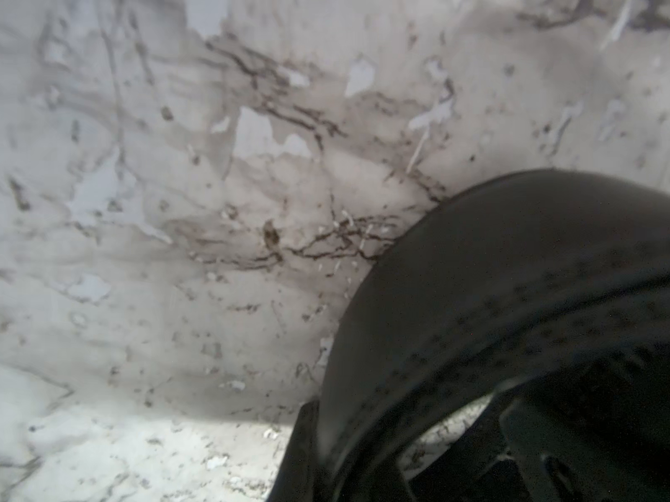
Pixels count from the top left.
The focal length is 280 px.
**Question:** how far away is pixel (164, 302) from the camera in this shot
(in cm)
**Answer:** The camera is 7.0 centimetres from pixel (164, 302).

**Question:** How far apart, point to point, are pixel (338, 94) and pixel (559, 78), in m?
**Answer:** Approximately 0.056 metres.

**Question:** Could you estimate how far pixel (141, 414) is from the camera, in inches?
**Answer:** 3.1 inches from the camera.

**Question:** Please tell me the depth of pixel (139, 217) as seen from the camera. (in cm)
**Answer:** Maybe 6.2 centimetres.

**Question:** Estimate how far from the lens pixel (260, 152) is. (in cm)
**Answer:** 6.2 centimetres.

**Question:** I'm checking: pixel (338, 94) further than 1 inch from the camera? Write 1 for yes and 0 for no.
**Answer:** 1

